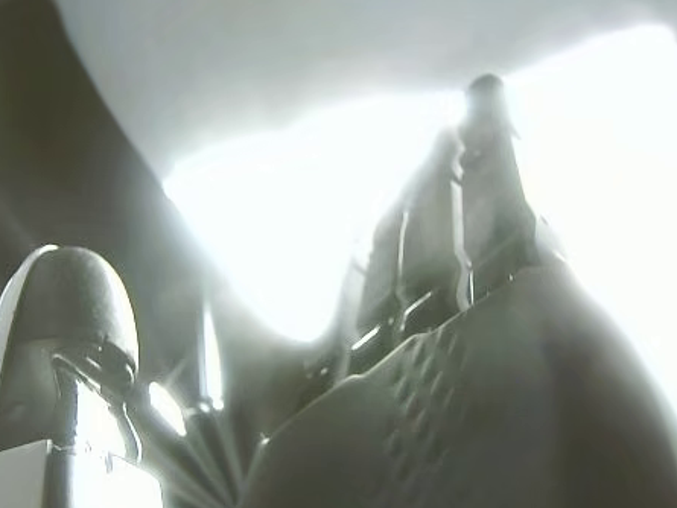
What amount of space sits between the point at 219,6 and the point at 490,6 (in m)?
0.196

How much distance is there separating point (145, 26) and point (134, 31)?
0.048 feet

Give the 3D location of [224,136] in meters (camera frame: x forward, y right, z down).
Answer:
(0.453, -0.100, -0.104)

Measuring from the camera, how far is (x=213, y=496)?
2.830ft

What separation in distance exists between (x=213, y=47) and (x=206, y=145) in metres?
0.095

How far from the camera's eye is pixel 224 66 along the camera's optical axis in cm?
40.8

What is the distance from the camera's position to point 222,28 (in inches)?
15.26

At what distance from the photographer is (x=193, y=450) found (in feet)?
2.680

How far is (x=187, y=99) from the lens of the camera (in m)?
0.448

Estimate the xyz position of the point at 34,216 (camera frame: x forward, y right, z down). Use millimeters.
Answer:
(677, -401, -48)

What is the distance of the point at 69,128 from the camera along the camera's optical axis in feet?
1.804

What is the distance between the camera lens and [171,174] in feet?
1.706

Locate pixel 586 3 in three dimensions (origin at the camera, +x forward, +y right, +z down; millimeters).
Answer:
(269, 132, -133)

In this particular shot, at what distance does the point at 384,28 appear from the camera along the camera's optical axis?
328 millimetres

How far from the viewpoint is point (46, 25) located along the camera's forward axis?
1.559 ft
